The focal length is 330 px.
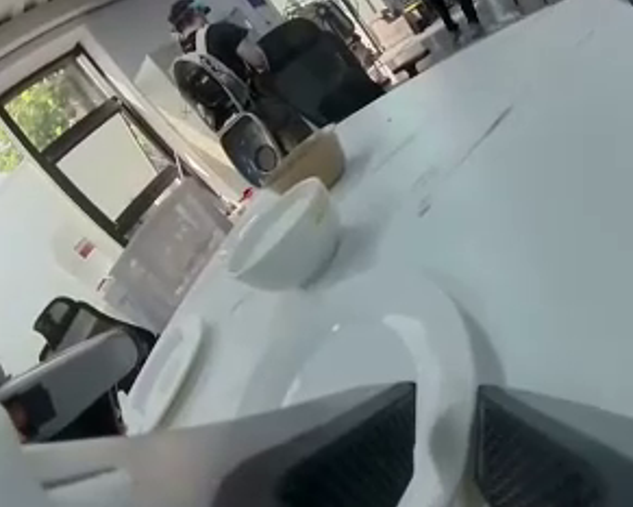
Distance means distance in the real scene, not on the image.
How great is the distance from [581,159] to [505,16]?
3332 millimetres

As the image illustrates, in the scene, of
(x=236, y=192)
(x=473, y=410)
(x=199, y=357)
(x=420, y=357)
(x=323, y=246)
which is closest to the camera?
(x=473, y=410)

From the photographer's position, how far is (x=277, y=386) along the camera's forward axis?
0.20 meters

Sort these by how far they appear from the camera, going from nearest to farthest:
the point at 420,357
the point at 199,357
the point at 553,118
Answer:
the point at 420,357 → the point at 553,118 → the point at 199,357

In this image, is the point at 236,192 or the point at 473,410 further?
the point at 236,192

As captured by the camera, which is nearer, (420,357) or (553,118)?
(420,357)

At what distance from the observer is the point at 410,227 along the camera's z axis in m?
0.21

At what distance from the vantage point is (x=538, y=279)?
11.1 centimetres

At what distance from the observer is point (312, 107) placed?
1.51 m

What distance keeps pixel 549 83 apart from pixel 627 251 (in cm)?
19.2

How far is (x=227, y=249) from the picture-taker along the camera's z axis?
585 mm

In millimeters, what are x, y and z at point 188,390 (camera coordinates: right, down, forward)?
(-125, 126, 316)

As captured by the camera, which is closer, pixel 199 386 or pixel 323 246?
pixel 323 246

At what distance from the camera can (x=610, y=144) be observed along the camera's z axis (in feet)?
0.38

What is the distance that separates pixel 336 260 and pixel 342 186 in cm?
13.7

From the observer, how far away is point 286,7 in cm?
404.4

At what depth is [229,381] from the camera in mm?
264

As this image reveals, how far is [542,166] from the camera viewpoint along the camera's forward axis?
148 mm

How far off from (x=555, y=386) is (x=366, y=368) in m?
0.09

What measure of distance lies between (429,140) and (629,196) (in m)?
0.21

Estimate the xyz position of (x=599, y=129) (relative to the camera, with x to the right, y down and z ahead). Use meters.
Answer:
(0.152, -0.071, 0.128)

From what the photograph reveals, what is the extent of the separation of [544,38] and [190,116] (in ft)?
9.56

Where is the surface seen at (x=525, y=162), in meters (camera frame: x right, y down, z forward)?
(0.120, -0.055, 0.162)
